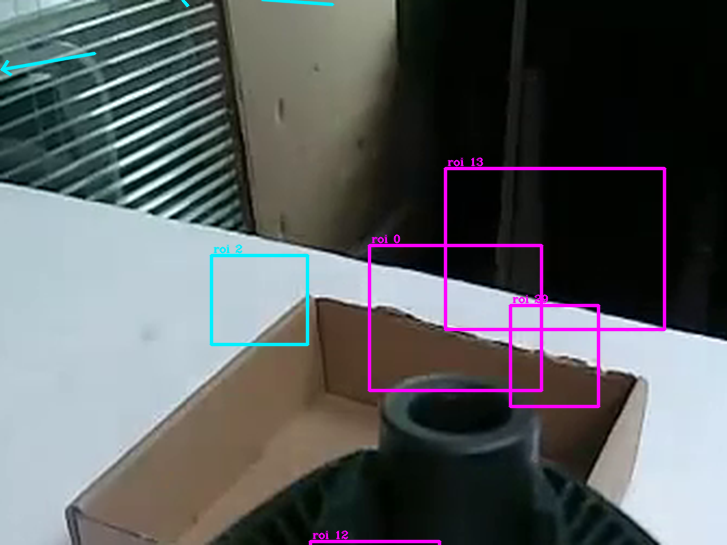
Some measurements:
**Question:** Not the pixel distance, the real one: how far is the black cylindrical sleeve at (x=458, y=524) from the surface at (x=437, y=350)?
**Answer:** 293 mm.

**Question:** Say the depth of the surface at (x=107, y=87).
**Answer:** 1045 mm.

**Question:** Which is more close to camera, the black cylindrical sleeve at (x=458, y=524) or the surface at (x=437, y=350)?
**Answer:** The black cylindrical sleeve at (x=458, y=524).

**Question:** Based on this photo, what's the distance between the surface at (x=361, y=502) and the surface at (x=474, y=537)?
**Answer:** 15 mm.

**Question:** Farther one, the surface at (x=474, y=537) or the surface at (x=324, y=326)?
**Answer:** The surface at (x=324, y=326).

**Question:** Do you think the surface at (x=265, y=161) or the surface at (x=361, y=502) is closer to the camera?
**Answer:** The surface at (x=361, y=502).

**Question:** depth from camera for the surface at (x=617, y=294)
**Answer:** 985 mm.

